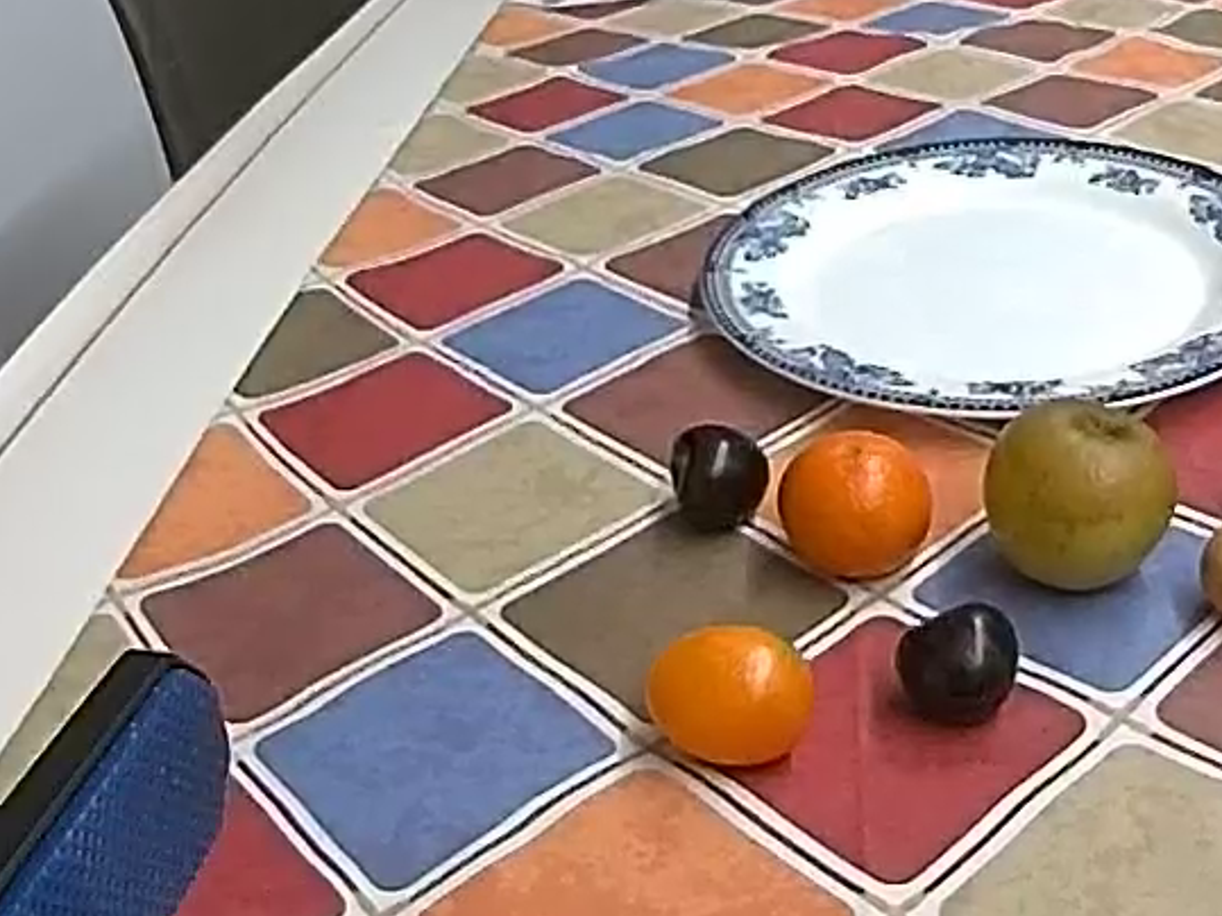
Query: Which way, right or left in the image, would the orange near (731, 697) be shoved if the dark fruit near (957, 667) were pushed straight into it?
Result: left
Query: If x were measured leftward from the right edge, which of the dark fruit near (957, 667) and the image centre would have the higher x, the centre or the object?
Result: the centre
